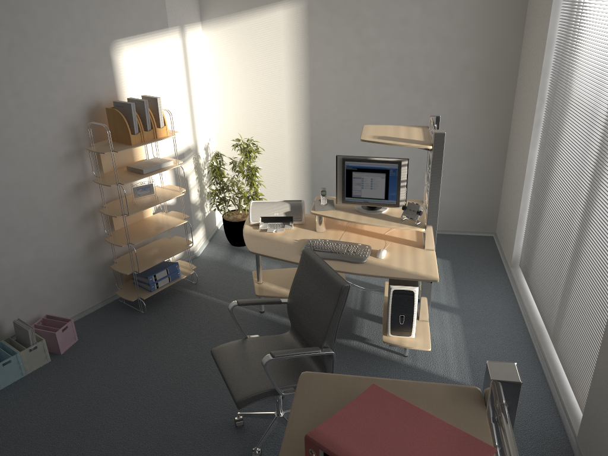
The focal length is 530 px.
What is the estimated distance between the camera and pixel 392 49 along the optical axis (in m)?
4.93

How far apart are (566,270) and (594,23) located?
1668 mm

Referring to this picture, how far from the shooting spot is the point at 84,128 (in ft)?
13.1

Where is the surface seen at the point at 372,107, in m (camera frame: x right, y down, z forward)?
(0.68, -1.19, 5.19)

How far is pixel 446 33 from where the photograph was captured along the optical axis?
480cm

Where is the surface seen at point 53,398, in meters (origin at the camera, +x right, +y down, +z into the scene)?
(-1.65, 1.12, 3.47)

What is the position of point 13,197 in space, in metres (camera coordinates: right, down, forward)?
(-2.03, -0.21, 3.68)

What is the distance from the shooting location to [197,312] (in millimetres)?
4358

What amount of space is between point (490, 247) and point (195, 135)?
10.3 feet

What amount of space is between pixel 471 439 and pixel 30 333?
3397 mm

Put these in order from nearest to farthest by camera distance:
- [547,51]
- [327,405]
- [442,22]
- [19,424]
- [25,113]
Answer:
1. [327,405]
2. [19,424]
3. [25,113]
4. [547,51]
5. [442,22]

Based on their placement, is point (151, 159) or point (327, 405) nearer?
point (327, 405)

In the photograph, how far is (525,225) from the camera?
15.1 feet

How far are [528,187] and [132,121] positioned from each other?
10.7 feet

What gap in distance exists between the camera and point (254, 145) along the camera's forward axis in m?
5.55

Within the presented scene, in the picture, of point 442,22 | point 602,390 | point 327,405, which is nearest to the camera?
point 327,405

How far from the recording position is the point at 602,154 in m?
2.98

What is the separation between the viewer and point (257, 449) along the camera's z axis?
9.75 feet

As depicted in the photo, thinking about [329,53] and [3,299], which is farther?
[329,53]

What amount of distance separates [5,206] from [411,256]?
9.26ft

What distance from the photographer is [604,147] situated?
9.68 feet

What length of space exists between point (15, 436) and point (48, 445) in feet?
0.82

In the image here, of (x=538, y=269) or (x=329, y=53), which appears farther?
(x=329, y=53)
